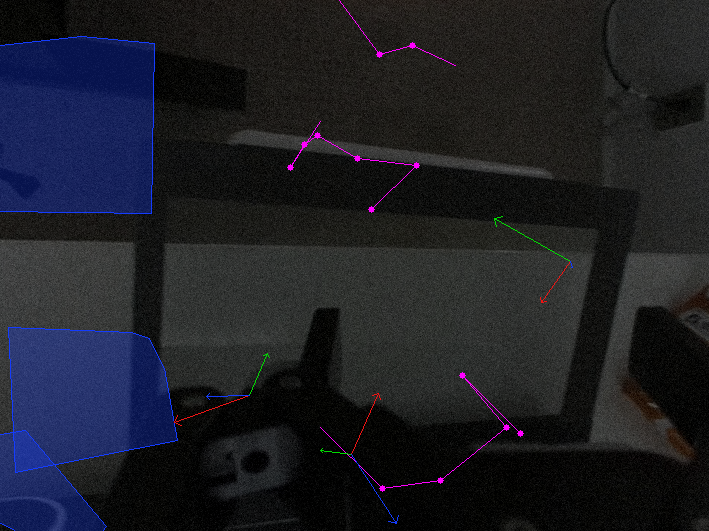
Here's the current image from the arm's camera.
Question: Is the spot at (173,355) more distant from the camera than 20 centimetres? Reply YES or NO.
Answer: YES.

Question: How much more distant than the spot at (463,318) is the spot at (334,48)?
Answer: 75.7 centimetres.

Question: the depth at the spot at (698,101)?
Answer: 107.1 centimetres.

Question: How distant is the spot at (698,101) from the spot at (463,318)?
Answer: 102.3 centimetres.

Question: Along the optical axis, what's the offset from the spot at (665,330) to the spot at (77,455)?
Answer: 15.3 centimetres.

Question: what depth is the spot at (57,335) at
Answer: 28.3 centimetres.

